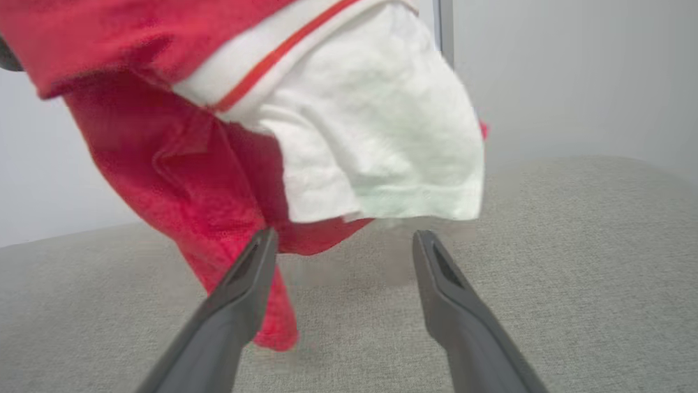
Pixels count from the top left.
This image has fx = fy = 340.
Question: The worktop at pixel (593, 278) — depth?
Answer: Roughly 246 millimeters.

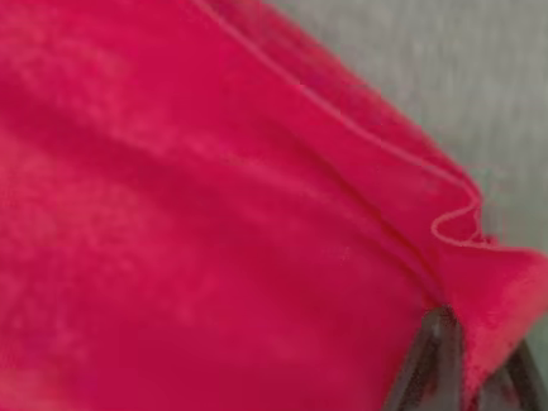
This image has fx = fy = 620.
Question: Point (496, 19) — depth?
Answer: Roughly 98 millimeters.

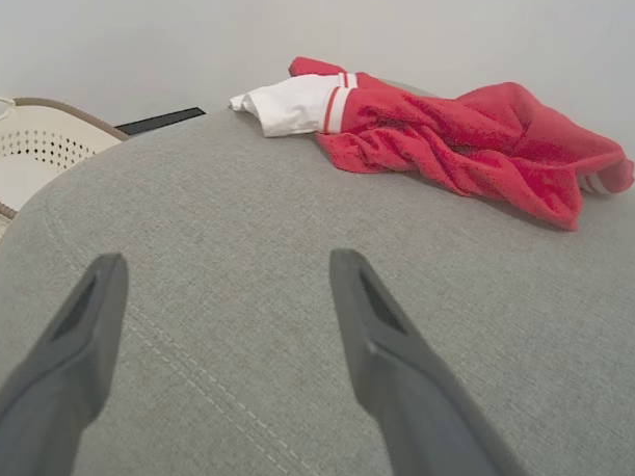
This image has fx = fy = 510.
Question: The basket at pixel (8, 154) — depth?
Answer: Roughly 799 millimeters.

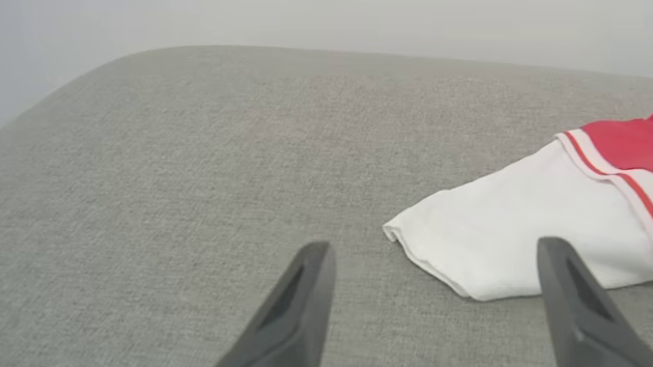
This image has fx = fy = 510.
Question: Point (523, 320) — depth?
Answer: Roughly 198 millimeters.

